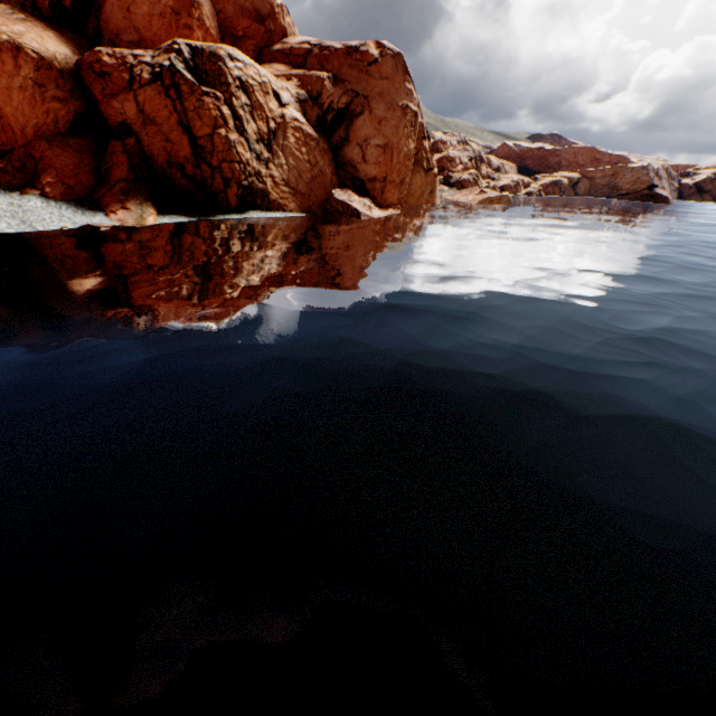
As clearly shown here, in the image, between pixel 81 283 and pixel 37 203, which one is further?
pixel 37 203

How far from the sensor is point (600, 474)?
872 centimetres

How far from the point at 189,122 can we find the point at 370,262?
27.0 m

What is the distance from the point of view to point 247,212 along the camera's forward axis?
40281 mm

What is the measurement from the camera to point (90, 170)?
114ft

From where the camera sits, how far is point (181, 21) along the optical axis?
3884 centimetres

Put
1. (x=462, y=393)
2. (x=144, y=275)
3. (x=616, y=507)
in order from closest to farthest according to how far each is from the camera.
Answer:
(x=616, y=507) < (x=462, y=393) < (x=144, y=275)

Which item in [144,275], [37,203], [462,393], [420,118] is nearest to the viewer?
[462,393]

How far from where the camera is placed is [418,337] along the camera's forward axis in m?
14.9

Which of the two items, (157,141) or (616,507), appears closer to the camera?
(616,507)

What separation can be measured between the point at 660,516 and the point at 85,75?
52304 millimetres

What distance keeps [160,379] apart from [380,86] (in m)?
51.5

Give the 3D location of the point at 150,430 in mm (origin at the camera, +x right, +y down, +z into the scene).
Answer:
(-5435, 1890, 9375)

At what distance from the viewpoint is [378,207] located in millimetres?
50688

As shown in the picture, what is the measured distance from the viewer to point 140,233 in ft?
97.5

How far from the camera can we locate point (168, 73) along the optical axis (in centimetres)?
3447

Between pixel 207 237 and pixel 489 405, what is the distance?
27170 millimetres

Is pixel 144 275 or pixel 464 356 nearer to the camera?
pixel 464 356

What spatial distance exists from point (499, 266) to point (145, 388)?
23.5m

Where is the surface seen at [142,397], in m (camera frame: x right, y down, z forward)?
(-6.34, 1.17, 10.55)

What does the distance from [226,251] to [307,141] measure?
25.3 meters

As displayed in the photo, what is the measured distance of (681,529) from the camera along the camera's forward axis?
7477mm

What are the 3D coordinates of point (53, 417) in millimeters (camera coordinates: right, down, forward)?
(-8170, 1604, 9594)
